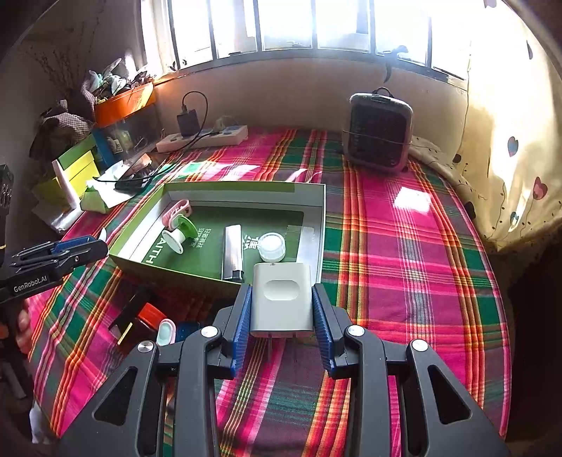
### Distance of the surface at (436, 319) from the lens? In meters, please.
0.158

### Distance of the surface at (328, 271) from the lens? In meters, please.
0.212

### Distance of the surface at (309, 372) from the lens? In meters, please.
0.145

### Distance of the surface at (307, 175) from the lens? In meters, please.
0.337

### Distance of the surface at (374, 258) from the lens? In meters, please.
0.218

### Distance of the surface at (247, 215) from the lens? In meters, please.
0.277

